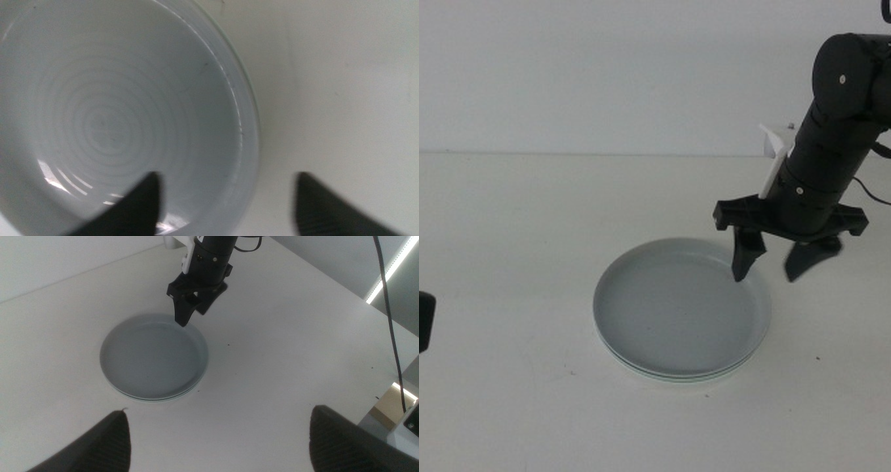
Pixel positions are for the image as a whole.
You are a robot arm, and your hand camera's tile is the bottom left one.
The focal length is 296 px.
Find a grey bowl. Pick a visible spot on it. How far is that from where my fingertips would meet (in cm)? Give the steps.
Where the fingertips would meet: pixel (222, 426), depth ≈ 11.9 cm
Grey bowl: pixel (152, 357), depth ≈ 53.9 cm
Forward = object depth - fingertip depth = 53.9 - 11.9 = 42.0 cm
Right of the fingertips ≈ -11.3 cm
Down from the fingertips ≈ -2.5 cm
Straight-line distance = sqrt(forward^2 + right^2 + down^2) = sqrt(42.0^2 + (-11.3)^2 + (-2.5)^2) = 43.6 cm
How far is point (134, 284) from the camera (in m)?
0.660
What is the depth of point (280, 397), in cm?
52.1
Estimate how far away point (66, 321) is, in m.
0.576
